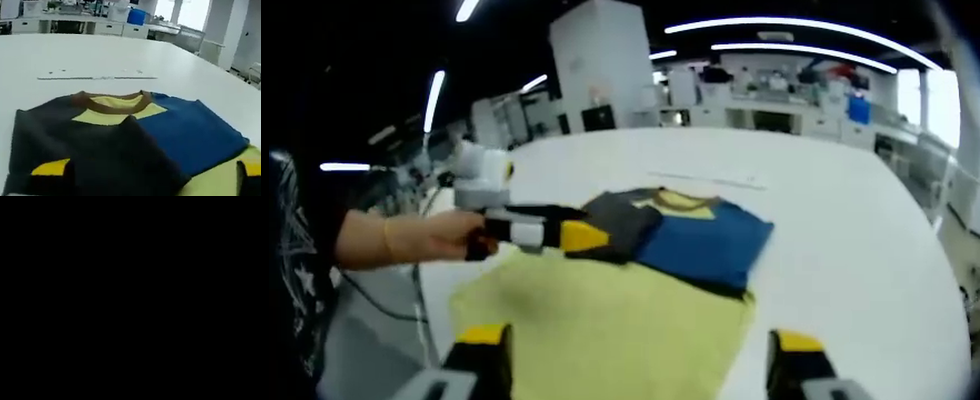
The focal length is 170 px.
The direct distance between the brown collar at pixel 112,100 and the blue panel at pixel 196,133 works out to 150 mm.
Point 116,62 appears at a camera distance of 496 mm.
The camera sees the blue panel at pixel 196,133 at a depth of 238 mm.
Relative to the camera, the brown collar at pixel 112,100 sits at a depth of 289 mm.
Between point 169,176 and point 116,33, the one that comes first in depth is point 169,176.
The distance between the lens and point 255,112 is 345 mm.
